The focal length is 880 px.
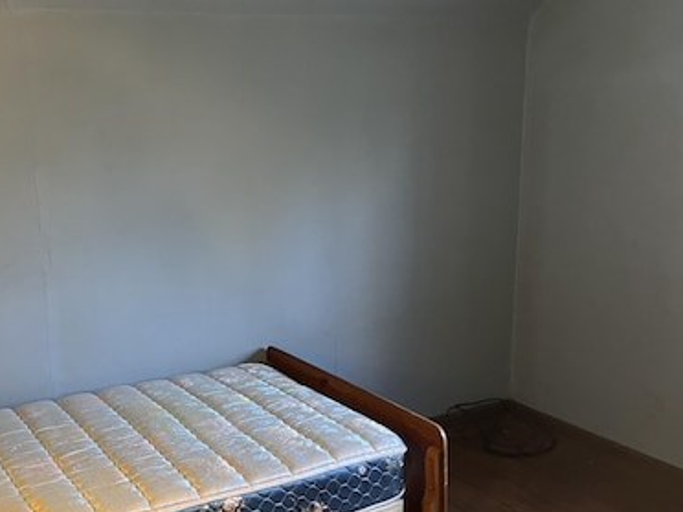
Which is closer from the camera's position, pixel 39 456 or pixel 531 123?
pixel 39 456

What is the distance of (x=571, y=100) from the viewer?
144 inches

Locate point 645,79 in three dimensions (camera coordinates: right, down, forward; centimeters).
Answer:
(110, -65, 339)

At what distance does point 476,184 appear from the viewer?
3769 mm

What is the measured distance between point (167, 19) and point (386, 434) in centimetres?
153

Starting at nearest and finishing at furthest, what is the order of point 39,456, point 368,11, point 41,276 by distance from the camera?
point 39,456
point 41,276
point 368,11

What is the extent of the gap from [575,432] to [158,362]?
5.88 feet

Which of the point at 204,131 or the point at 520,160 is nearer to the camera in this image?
the point at 204,131

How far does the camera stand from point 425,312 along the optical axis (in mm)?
3744

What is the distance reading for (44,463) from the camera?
2.32m

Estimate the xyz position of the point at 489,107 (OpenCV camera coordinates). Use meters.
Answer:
(0.60, -0.61, 3.74)

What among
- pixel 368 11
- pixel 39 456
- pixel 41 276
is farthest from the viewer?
pixel 368 11

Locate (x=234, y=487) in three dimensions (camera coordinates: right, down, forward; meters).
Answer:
(-0.28, 0.60, 2.26)

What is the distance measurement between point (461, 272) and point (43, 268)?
1.78 meters

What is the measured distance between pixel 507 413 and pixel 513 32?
1.63 meters

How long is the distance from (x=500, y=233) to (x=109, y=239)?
5.77 ft

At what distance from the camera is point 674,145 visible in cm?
332

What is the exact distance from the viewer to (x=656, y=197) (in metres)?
3.41

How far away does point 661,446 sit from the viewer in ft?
11.5

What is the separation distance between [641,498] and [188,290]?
5.82ft

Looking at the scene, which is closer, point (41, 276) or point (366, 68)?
point (41, 276)

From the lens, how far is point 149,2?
2.84 metres

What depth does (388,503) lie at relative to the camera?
2513 mm
